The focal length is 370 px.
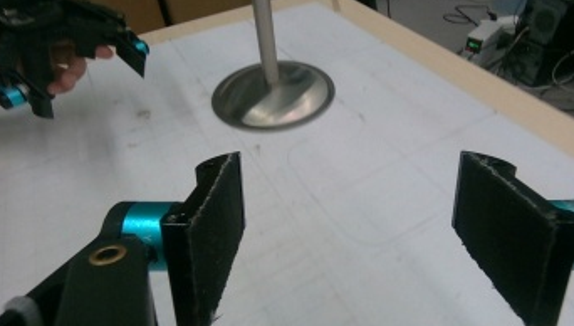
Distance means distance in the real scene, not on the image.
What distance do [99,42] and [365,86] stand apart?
0.943ft

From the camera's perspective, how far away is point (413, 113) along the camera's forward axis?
39.0 cm

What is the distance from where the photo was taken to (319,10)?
614 millimetres

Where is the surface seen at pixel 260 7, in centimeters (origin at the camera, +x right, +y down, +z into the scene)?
(-2.5, -15.5, 36.7)

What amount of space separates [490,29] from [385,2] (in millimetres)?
781

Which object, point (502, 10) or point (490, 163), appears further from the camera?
point (502, 10)

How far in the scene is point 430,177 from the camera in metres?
0.321

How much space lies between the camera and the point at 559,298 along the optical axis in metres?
0.066

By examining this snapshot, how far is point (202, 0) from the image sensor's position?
182.5 cm

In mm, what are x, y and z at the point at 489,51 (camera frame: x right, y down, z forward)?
(882, -488, 1530)

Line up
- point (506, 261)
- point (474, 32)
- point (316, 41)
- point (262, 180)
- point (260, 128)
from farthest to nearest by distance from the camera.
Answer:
point (474, 32) → point (316, 41) → point (260, 128) → point (262, 180) → point (506, 261)

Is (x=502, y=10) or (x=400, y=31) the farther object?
(x=502, y=10)

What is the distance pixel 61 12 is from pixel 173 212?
14.02 inches

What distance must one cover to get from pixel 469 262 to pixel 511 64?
1.533m

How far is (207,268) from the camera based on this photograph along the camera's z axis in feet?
0.250

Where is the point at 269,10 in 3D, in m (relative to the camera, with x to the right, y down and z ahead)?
(-0.017, -0.154, 0.372)

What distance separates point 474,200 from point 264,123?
0.325 metres

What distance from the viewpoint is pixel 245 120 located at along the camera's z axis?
1.341 feet

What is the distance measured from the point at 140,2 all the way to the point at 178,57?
59.73 inches

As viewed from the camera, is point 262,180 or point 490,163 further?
point 262,180

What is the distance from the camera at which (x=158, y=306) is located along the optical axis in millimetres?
261

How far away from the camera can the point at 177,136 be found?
403mm

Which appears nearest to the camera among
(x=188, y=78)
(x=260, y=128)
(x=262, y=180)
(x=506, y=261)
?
(x=506, y=261)
